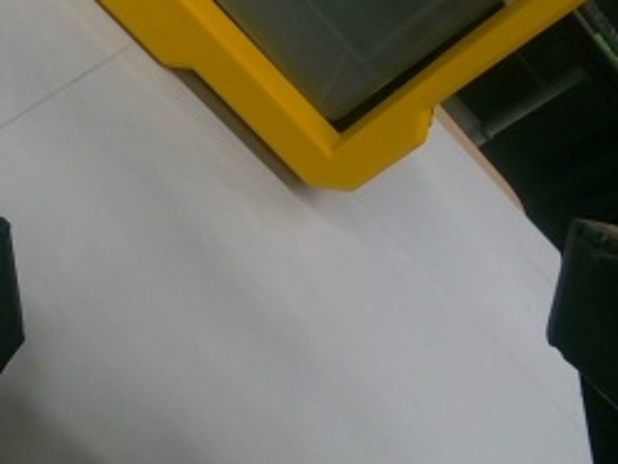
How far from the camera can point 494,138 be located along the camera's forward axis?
1.435 m

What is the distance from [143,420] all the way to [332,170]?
104 millimetres

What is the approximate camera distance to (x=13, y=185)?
0.121 m

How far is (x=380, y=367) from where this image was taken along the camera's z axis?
0.628ft

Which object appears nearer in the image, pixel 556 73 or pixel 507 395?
pixel 507 395

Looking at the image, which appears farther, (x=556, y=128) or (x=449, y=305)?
(x=556, y=128)

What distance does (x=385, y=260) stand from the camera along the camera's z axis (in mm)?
229

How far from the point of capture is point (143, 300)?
0.134 m

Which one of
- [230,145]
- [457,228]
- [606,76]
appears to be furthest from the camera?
[606,76]

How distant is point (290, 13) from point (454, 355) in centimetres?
14.9

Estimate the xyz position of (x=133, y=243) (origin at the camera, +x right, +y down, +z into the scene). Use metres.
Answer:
(-0.047, 0.003, 0.140)

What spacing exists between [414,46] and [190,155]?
0.256ft

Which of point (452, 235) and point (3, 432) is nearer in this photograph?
point (3, 432)

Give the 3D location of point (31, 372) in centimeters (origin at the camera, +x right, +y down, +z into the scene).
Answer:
(-5.7, 2.9, 10.5)

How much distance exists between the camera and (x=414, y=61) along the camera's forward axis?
0.174 m

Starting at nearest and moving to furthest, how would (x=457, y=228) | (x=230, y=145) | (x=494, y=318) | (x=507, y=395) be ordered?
1. (x=230, y=145)
2. (x=507, y=395)
3. (x=494, y=318)
4. (x=457, y=228)

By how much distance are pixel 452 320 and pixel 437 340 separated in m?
0.020

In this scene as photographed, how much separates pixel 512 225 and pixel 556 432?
0.138m

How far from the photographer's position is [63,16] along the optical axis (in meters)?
0.160

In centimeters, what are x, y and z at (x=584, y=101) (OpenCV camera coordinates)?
(62.6, -30.2, 132.9)

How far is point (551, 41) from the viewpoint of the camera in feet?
4.216

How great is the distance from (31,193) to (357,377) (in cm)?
11.5

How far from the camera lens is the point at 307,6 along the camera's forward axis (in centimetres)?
17.2
